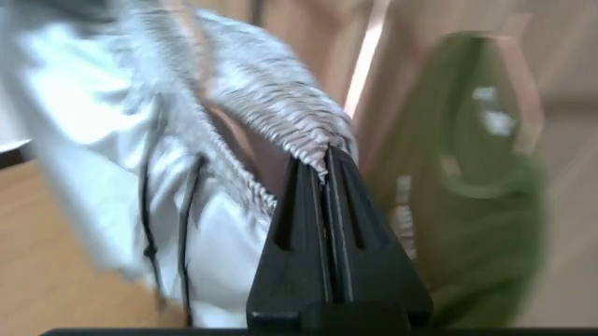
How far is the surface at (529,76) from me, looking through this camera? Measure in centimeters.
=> roughly 37.4 cm
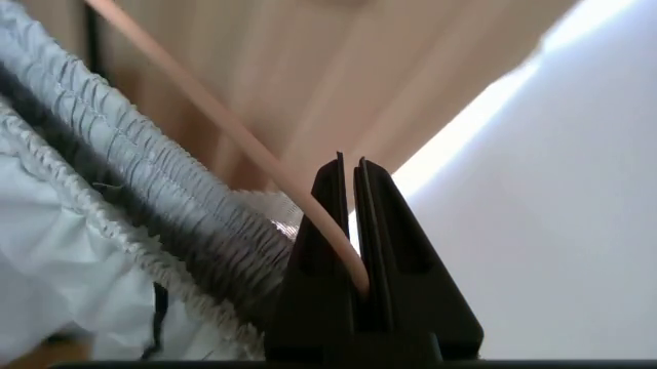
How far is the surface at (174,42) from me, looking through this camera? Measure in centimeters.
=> roughly 46.6 cm
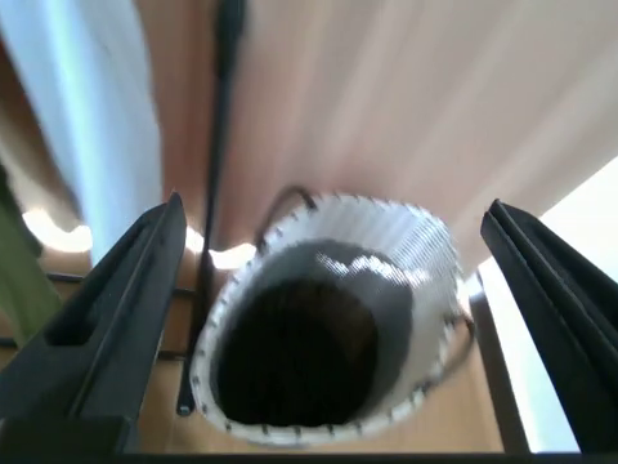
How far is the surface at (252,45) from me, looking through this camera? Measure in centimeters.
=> roughly 54.7 cm
